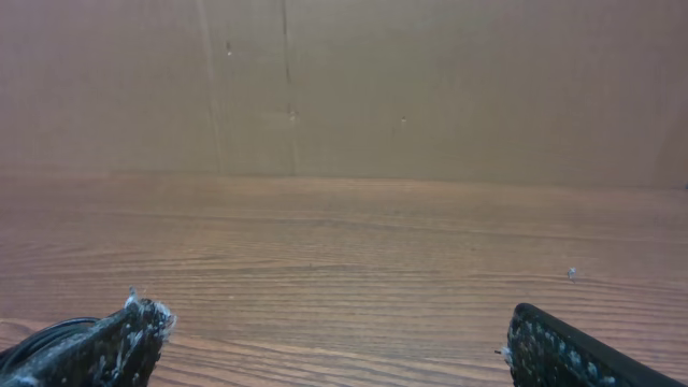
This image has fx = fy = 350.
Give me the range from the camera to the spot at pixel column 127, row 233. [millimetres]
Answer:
It's about 485 millimetres away.
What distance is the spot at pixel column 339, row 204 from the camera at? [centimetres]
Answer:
It's 54.8 centimetres away.
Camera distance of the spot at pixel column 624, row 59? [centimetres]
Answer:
Maybe 51.4 centimetres.
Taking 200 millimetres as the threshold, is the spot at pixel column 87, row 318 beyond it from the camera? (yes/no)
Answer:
Yes.
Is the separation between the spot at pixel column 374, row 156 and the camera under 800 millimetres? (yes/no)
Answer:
Yes.
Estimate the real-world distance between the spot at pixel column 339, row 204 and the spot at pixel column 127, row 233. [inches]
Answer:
approx 12.0 inches
